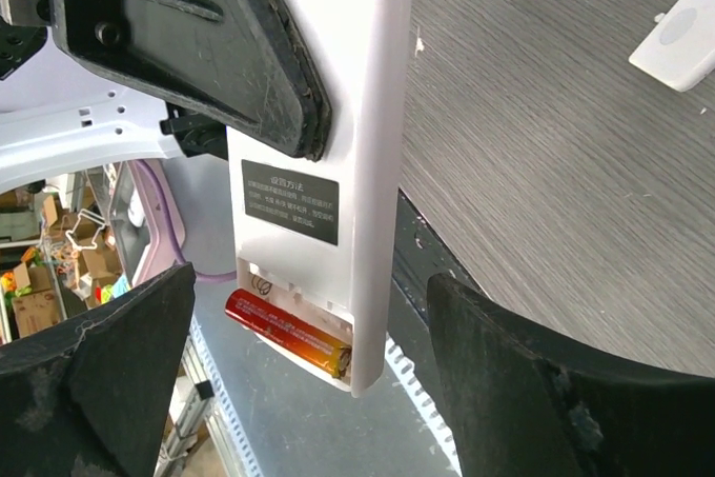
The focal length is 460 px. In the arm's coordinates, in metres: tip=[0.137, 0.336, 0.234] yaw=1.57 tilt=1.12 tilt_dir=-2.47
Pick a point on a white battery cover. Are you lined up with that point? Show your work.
White battery cover: at (695, 30)
Going straight down, the gripper lands at: (308, 277)
Gap right in the image: about 0.049 m
Gap up in the image: about 0.110 m
Image right, in the arm's axes = (cos(yaw), sin(yaw)) = (cos(1.57), sin(1.57)) = (0.001, 1.000)
Image up, in the arm's axes = (-sin(yaw), cos(yaw)) = (-1.000, 0.001)
Move = gap right * image right + gap up * image up = 0.049 * (0.001, 1.000) + 0.110 * (-1.000, 0.001) = (-0.110, 0.049) m
Goal = tip + move = (0.137, 0.336) + (-0.110, 0.049) = (0.027, 0.385) m
Length of the move = sqrt((-0.110)^2 + 0.049^2) = 0.120 m
Lined up (within 0.02 m)? 0.120 >= 0.02, so no
